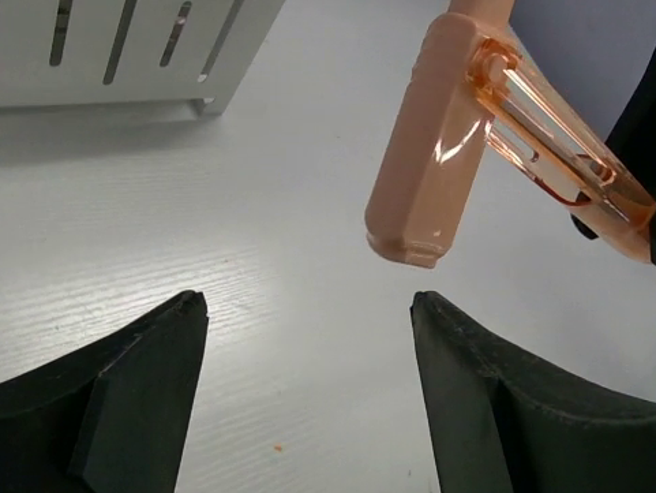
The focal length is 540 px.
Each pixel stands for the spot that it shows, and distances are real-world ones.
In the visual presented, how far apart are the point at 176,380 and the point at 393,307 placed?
278mm

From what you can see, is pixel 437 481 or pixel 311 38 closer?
pixel 437 481

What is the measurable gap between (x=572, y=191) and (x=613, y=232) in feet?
0.060

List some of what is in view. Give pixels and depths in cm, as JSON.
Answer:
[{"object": "white slotted cup block", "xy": [93, 17], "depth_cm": 26.2}]

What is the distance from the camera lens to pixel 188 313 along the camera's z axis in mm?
135

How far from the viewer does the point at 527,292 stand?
0.482 metres

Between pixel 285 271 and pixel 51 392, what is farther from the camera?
pixel 285 271

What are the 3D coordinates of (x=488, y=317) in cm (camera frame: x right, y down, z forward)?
(13.2, 5.8, 43.9)

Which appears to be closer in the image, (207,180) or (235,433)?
(235,433)

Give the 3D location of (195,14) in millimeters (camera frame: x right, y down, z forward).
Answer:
(-73, -128, 293)

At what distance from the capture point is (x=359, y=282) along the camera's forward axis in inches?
15.16

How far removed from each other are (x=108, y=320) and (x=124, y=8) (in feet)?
0.525

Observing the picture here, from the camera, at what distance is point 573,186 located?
0.362 ft

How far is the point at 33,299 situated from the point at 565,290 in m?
0.452

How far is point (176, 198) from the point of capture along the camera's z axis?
0.339 metres

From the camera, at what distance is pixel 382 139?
479mm

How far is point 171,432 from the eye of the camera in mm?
120

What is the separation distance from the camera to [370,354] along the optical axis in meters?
0.359
